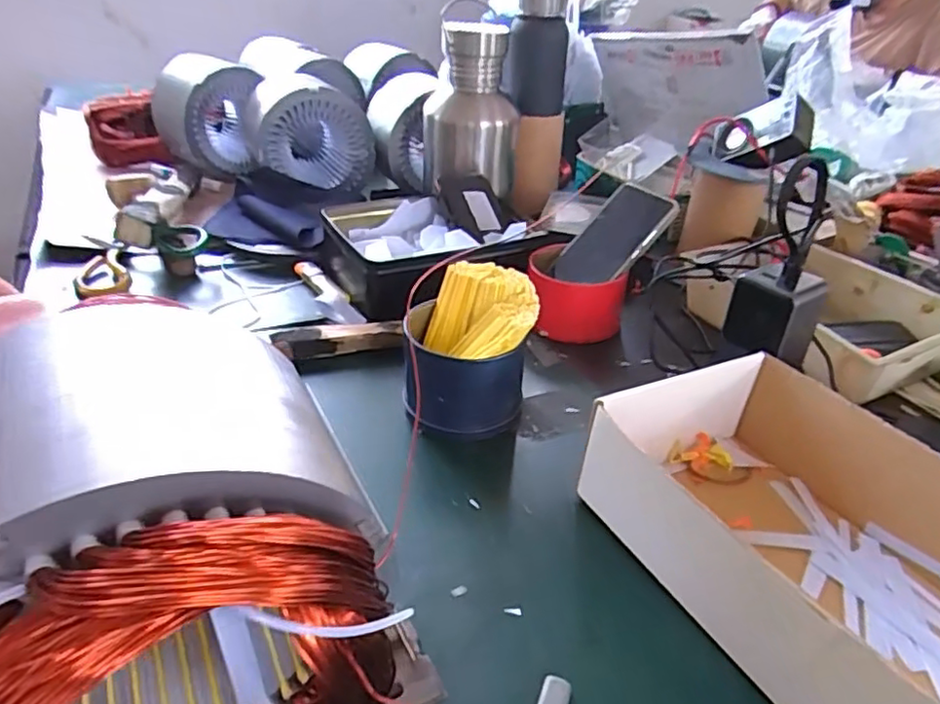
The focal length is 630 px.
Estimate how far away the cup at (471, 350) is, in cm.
50.9
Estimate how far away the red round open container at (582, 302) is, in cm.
65.8
